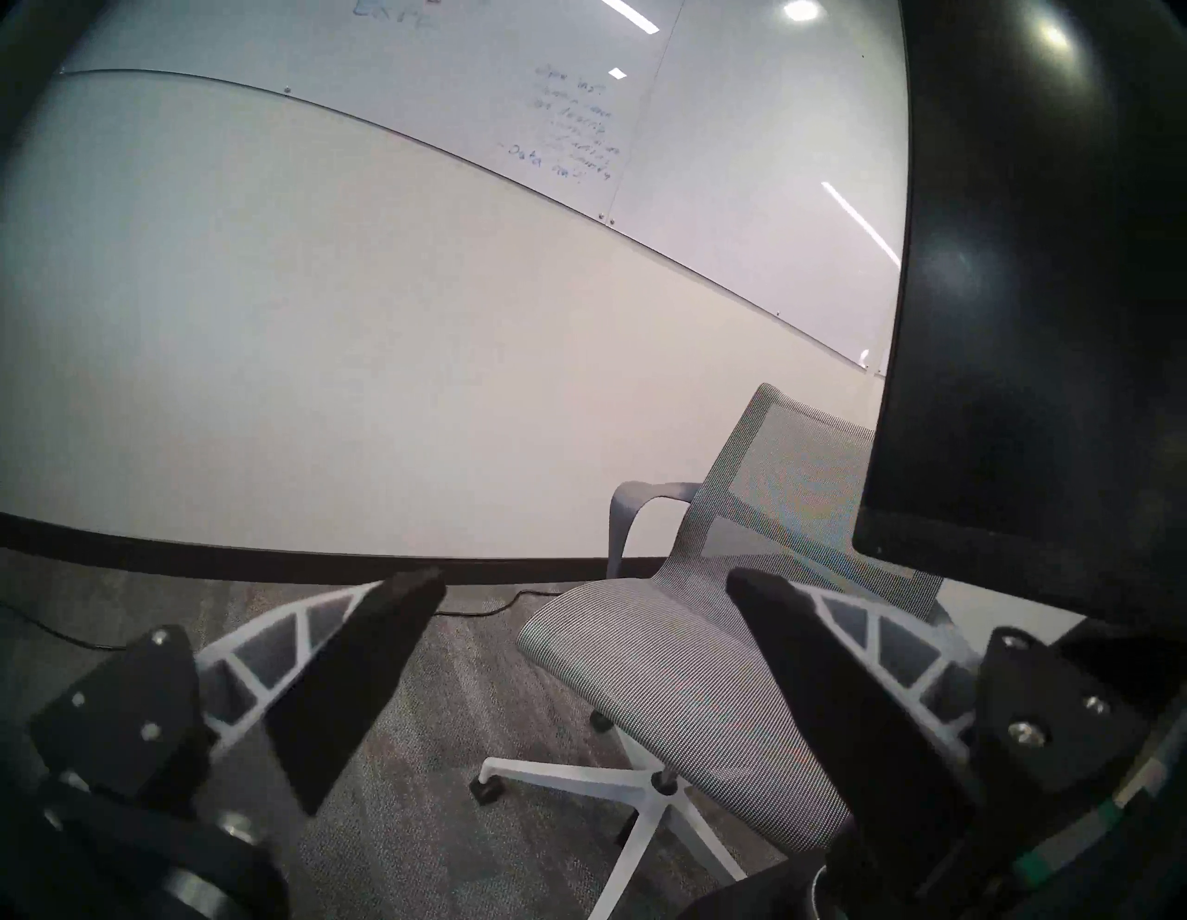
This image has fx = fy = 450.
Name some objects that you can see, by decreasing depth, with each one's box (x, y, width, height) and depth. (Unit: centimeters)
- whiteboard: [611, 0, 296, 372], 146.8 cm
- whiteboard: [64, 0, 616, 219], 107.3 cm
- gray mesh office chair: [474, 384, 470, 536], 64.1 cm

